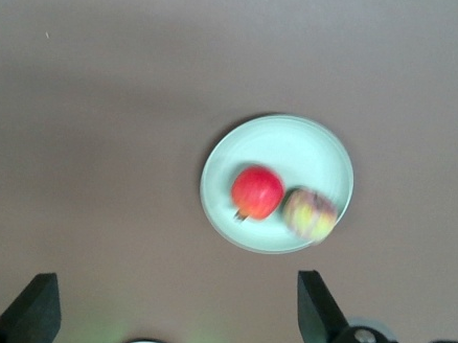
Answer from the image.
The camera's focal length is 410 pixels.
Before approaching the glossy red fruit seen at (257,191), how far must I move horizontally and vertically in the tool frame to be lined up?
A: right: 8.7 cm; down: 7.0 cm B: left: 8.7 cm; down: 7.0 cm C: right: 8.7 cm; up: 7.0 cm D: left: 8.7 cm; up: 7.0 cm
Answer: A
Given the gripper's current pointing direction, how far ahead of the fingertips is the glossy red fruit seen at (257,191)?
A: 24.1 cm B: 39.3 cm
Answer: B
